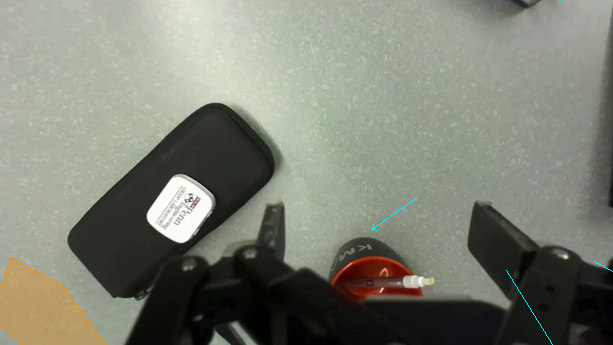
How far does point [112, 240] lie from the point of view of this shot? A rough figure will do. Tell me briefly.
Roughly 364 millimeters from the viewpoint.
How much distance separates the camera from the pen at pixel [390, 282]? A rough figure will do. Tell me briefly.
Looks like 327 millimeters.
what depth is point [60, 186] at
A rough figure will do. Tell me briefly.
418 millimeters.
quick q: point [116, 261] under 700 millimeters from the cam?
Yes.
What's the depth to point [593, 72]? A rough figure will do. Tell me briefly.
About 373 millimeters from the camera.
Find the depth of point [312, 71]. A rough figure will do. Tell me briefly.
Estimated at 387 millimeters.
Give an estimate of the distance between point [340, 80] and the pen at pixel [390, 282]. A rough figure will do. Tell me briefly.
Looks like 217 millimeters.
